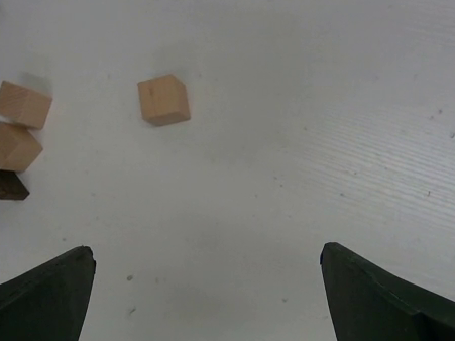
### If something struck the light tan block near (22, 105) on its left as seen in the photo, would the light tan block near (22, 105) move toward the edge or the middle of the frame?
the middle

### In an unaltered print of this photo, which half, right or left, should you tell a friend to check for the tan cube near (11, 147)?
left

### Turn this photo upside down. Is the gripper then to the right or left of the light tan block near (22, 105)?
left

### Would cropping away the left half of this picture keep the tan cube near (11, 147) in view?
no

